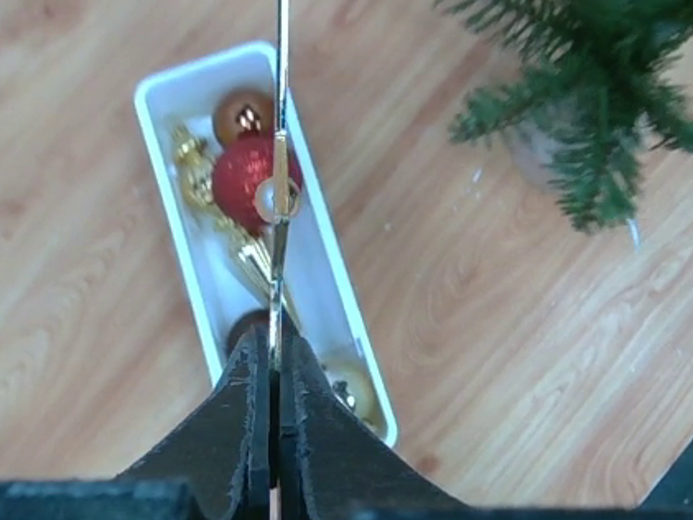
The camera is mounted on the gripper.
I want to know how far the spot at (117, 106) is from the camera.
52.3cm.
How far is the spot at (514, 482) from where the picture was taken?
46.8cm.
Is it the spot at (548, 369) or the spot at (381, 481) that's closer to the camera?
The spot at (381, 481).
